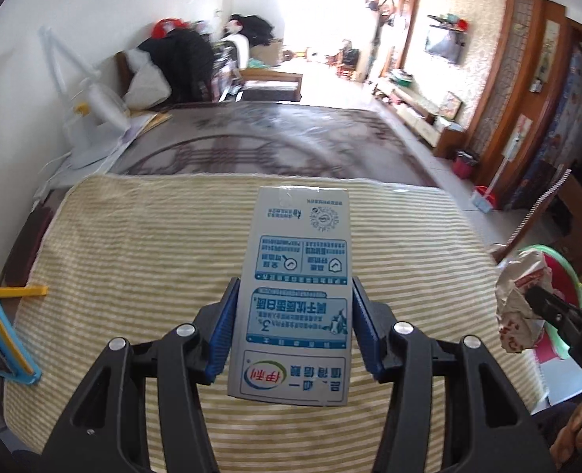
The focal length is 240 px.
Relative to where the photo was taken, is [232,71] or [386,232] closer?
[386,232]

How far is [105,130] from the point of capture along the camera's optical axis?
0.393 meters

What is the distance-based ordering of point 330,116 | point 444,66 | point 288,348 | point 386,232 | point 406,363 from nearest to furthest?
point 406,363
point 288,348
point 386,232
point 330,116
point 444,66

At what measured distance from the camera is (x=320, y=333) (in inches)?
3.71

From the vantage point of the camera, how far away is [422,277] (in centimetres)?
29.1

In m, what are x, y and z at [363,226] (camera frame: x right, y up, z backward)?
(0.105, 0.014, -0.343)

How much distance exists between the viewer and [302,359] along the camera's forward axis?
0.090 metres

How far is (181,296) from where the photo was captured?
0.804 feet

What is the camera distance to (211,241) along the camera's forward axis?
0.299 m

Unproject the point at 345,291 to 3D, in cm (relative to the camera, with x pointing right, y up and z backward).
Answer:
(2.4, -2.4, -10.2)

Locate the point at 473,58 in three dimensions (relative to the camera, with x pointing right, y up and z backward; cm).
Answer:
(208.1, 197.9, -159.5)

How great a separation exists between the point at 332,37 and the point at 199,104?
15.742 feet

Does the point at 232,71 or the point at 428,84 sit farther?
the point at 428,84

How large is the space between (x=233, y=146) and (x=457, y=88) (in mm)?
3068

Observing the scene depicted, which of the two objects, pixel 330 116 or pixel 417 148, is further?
pixel 417 148

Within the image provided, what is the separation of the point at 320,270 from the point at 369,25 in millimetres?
5511

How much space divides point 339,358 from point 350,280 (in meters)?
0.035

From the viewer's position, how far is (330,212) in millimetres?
121

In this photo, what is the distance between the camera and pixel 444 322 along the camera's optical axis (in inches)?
9.73

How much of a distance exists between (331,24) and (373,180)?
505.8 cm

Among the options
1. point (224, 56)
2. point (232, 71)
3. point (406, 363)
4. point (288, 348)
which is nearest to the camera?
point (406, 363)

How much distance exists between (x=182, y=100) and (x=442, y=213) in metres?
0.832

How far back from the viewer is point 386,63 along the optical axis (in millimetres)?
3320
